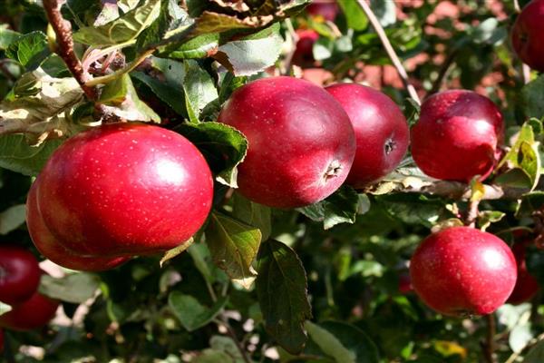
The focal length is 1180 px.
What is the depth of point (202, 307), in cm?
82.4
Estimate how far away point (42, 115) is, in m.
0.542
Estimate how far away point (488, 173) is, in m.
0.733
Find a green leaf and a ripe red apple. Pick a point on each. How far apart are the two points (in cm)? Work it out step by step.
Green leaf: at (283, 295), depth ≈ 65.1 cm
Ripe red apple: at (123, 191), depth ≈ 50.1 cm
Gap across the image ≈ 9.0 cm
Depth gap = 65.1 − 50.1 = 15.0 cm
Distance = √(gap across the image² + depth gap²) = √(9.0² + 15.0²) = 17.5 cm
